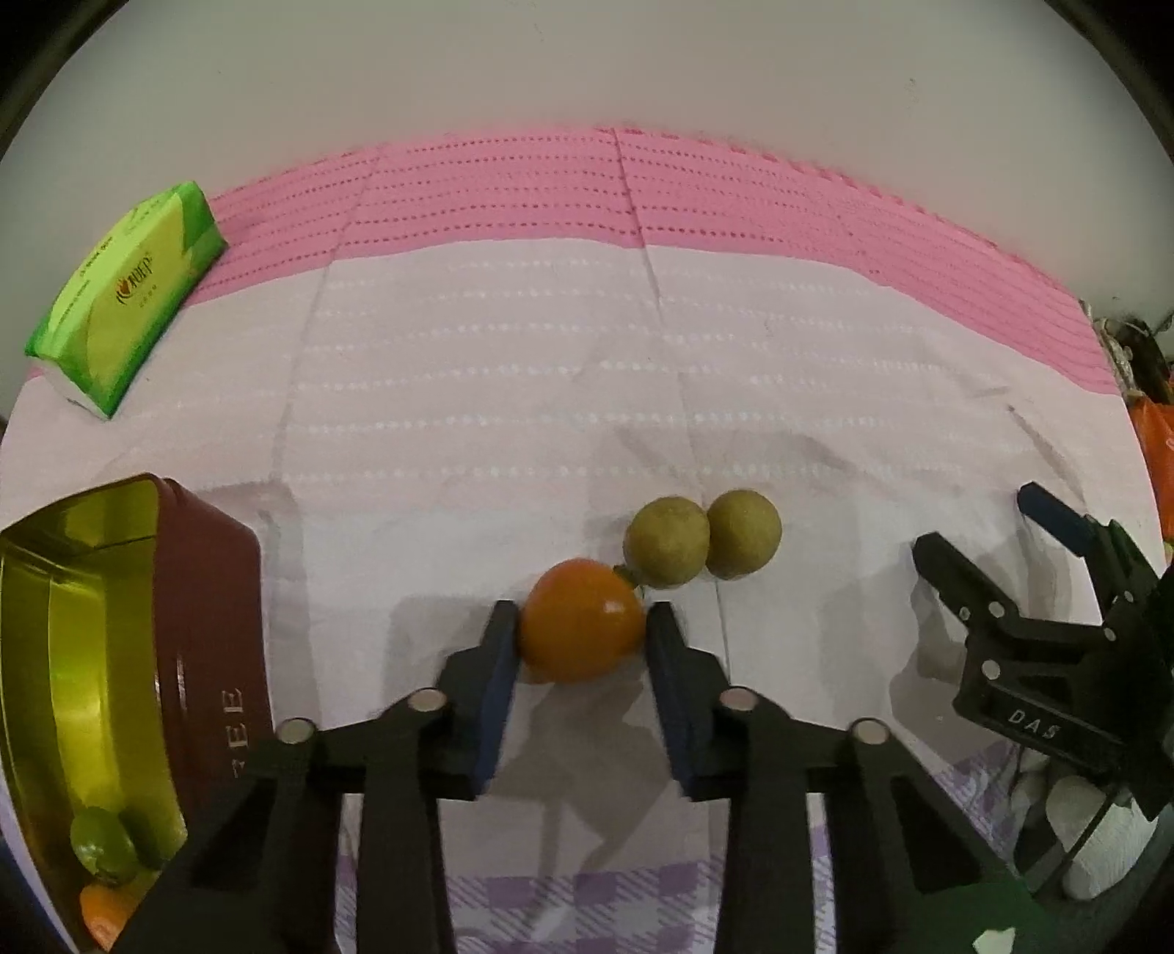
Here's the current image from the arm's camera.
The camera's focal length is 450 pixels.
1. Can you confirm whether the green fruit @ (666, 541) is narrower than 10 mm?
no
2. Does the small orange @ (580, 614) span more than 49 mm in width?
no
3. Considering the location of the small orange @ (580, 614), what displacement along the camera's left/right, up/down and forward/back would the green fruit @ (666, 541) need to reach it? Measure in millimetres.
23 to the left, then 16 down, then 17 back
